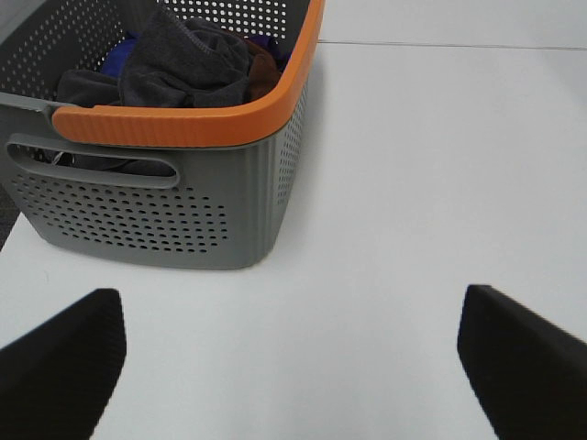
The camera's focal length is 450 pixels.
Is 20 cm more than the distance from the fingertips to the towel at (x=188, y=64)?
no
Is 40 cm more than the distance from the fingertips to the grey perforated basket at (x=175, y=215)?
yes
